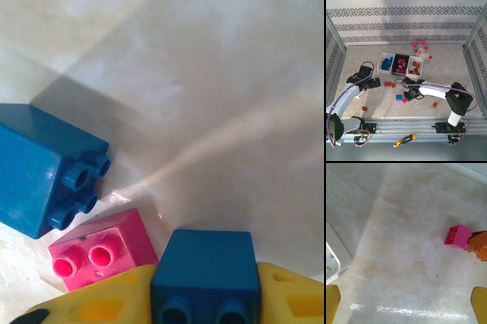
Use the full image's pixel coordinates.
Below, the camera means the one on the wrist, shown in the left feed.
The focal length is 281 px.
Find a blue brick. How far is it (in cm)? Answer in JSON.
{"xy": [203, 270], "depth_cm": 8.4}
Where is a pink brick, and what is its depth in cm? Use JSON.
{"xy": [99, 250], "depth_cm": 10.1}
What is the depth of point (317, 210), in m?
0.108
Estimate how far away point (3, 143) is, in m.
0.084
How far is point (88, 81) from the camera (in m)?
0.109
